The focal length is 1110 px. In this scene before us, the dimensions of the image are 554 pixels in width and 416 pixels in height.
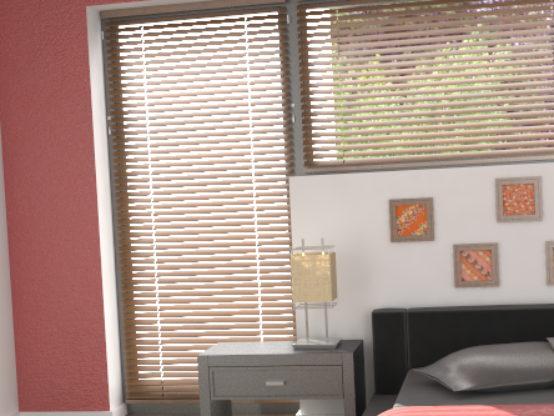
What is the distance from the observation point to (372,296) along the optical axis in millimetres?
5206

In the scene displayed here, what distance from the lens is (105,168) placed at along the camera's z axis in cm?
569

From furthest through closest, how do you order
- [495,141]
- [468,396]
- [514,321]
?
1. [495,141]
2. [514,321]
3. [468,396]

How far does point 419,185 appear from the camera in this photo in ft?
16.9

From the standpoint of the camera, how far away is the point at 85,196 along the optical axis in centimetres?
556

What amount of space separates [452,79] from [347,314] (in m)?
1.26

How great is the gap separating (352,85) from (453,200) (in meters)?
0.83

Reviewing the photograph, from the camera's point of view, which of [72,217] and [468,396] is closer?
[468,396]

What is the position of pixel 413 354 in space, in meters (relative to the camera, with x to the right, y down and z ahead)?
(0.61, 0.66, 4.99)

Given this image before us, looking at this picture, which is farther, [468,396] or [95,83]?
[95,83]

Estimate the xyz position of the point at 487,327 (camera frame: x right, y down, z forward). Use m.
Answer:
(0.93, 0.53, 4.92)

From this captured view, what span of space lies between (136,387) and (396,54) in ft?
7.08

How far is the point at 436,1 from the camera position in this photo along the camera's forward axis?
5.39 m

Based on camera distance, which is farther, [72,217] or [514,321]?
[72,217]

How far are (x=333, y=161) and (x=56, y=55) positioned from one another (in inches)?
58.7

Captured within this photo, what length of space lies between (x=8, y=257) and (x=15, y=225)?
0.56 feet

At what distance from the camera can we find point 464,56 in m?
5.43

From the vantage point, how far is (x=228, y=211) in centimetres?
560

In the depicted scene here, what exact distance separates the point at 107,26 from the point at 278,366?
80.9 inches

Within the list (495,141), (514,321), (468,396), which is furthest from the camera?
(495,141)

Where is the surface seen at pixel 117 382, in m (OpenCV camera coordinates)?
(-0.83, 0.91, 5.71)

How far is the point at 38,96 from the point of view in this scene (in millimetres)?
5593

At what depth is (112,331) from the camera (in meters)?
5.67
